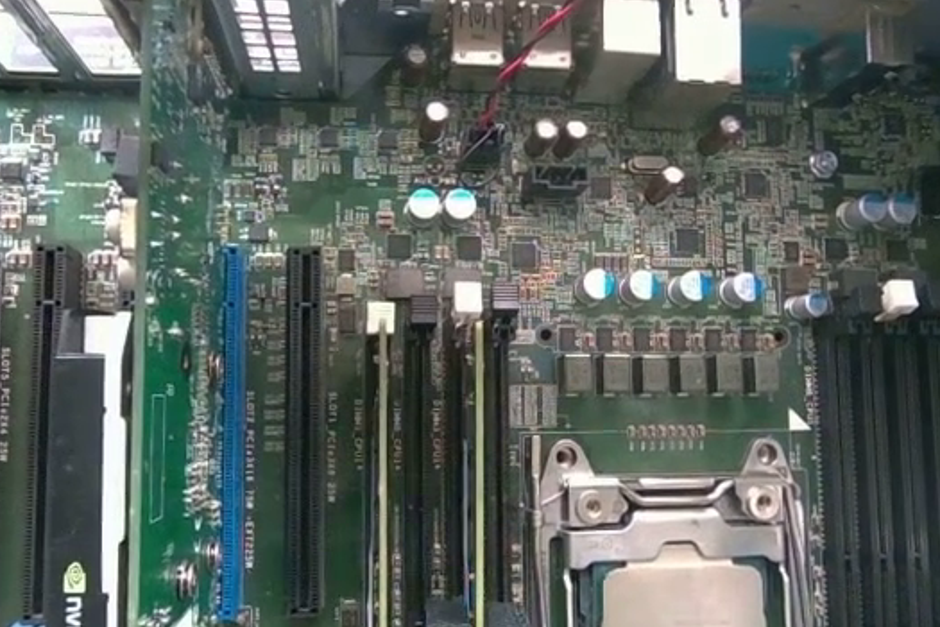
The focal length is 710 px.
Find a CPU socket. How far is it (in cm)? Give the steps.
Location: (683, 602)
Edge pixels: (538, 585), (810, 585)
Size in pixels = 810 - 538 = 272 px
Physical size ~ 7.4 cm
Distance from the camera = focal length * physical size / size in pixels = 710 * 7.4 / 272 = 19.3 cm
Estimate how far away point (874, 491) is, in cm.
19.2
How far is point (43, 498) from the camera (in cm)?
16.9
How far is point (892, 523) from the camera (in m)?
0.19
